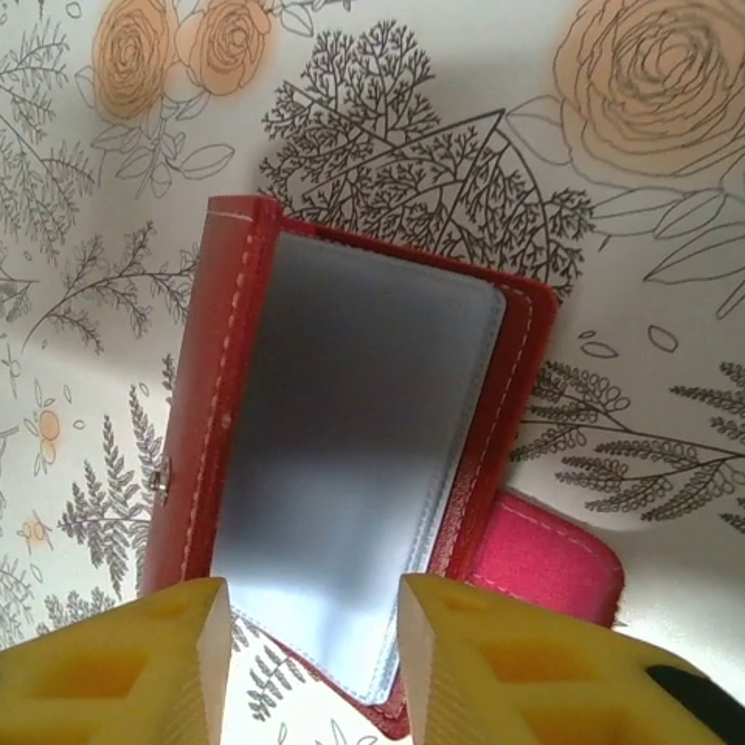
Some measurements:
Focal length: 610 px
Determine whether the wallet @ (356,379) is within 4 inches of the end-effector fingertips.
Yes.
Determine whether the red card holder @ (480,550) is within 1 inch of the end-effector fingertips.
No.
